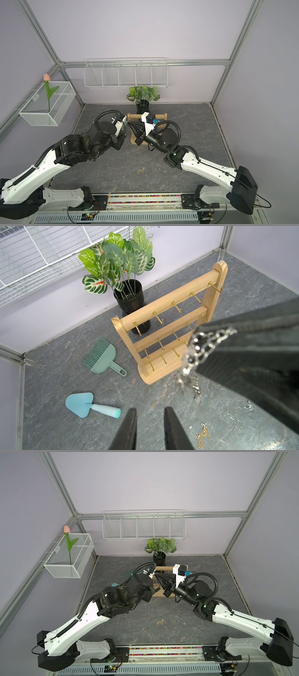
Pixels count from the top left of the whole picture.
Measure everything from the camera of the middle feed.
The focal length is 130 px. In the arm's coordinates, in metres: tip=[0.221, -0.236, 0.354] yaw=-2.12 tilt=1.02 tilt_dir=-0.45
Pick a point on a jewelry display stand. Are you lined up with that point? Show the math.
Jewelry display stand: at (182, 292)
Spot straight below the gripper: (166, 423)
Gap right in the picture ≈ 0.056 m
Gap up in the picture ≈ 0.192 m
Picture right, in the arm's axes = (cos(yaw), sin(yaw)) = (cos(-2.12), sin(-2.12)) = (-0.522, -0.853)
Picture up, in the arm's axes = (-sin(yaw), cos(yaw)) = (0.853, -0.522)
Move = gap right × picture right + gap up × picture up = 0.056 × (-0.522, -0.853) + 0.192 × (0.853, -0.522) = (0.135, -0.148) m
New position = tip + move = (0.221, -0.236) + (0.135, -0.148) = (0.356, -0.384) m
Distance to move = √(0.135² + (-0.148)²) = 0.200 m
Lined up (within 0.02 m)? 0.200 ≥ 0.02, so no
